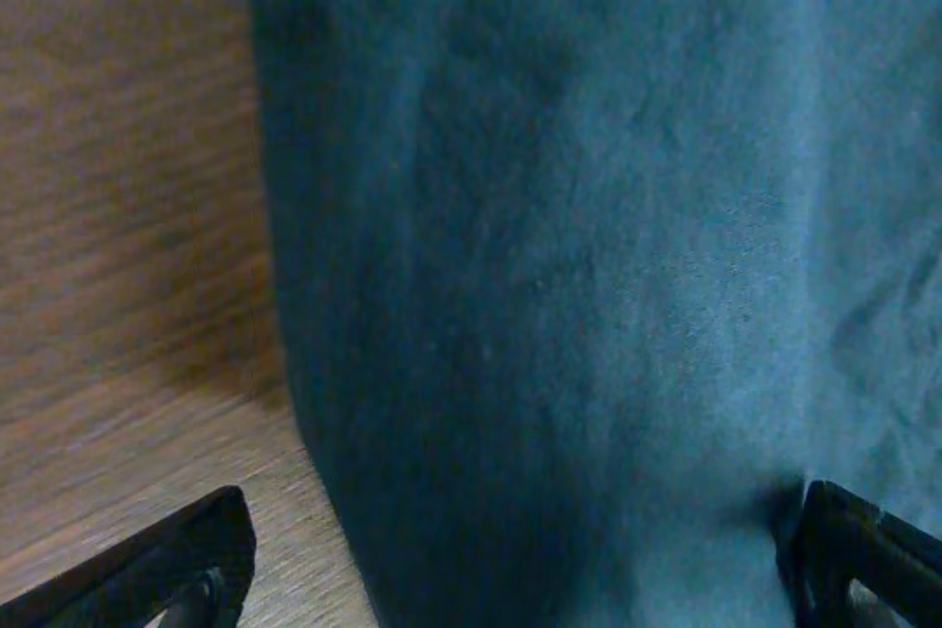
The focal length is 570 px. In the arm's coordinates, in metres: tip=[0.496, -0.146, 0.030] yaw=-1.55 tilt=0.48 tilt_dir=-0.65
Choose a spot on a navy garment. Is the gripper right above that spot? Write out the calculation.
Navy garment: at (681, 229)
Where the gripper would land: (476, 449)
Gap right in the image: about 0.049 m
Gap up in the image: about 0.051 m
Image right, in the arm's axes = (cos(yaw), sin(yaw)) = (cos(-1.55), sin(-1.55)) = (0.021, -1.000)
Image up, in the arm's axes = (-sin(yaw), cos(yaw)) = (1.000, 0.021)
Move = gap right * image right + gap up * image up = 0.049 * (0.021, -1.000) + 0.051 * (1.000, 0.021) = (0.052, -0.048) m
Goal = tip + move = (0.496, -0.146) + (0.052, -0.048) = (0.548, -0.194) m
Distance to move = sqrt(0.052^2 + (-0.048)^2) = 0.071 m
Lined up (within 0.02 m)? 0.071 >= 0.02, so no
